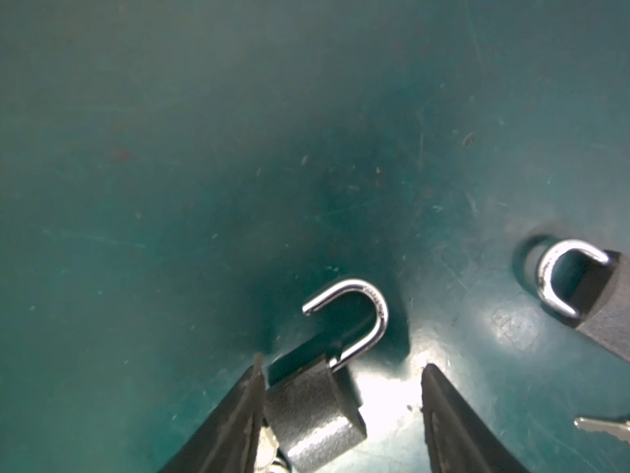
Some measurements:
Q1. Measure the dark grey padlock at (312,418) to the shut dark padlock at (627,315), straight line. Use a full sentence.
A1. The distance of the dark grey padlock at (312,418) from the shut dark padlock at (627,315) is about 4.8in.

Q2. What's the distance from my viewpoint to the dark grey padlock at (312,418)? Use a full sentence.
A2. The camera sees the dark grey padlock at (312,418) at a depth of 4.0in.

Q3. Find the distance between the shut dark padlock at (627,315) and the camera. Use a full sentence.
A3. The scene depth at the shut dark padlock at (627,315) is 3.4in.

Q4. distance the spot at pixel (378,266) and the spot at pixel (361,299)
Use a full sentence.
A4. Going straight from the spot at pixel (378,266) to the spot at pixel (361,299) covers 0.6in.

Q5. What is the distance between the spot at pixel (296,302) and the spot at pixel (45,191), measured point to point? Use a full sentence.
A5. Between the spot at pixel (296,302) and the spot at pixel (45,191), the distance is 4.1in.

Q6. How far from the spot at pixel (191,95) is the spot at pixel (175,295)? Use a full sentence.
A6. Measured point to point, the spot at pixel (175,295) and the spot at pixel (191,95) are 2.9in apart.

